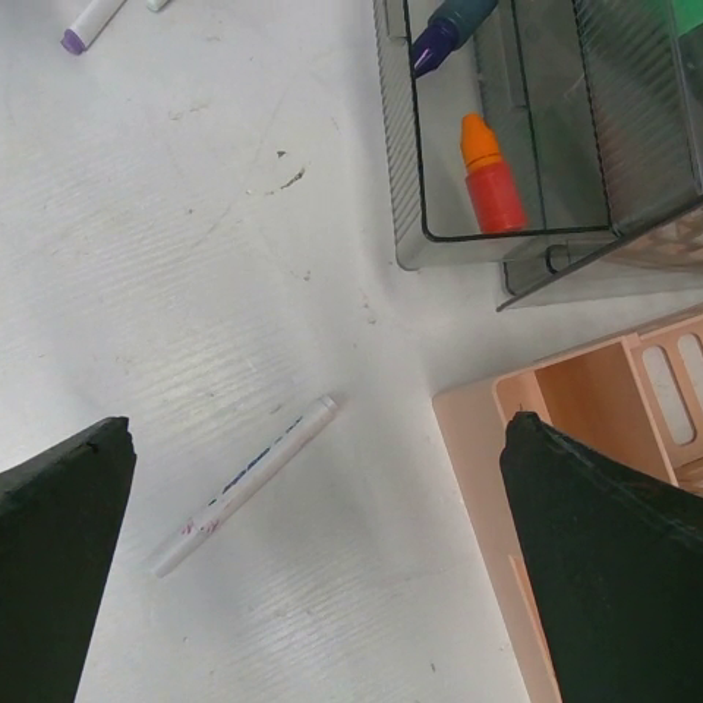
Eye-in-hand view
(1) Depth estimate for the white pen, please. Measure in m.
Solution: Depth: 0.322 m.
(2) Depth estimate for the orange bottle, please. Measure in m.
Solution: Depth: 0.283 m.
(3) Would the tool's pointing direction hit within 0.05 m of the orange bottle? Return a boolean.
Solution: False
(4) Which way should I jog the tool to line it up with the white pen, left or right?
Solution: It's left for the white pen.
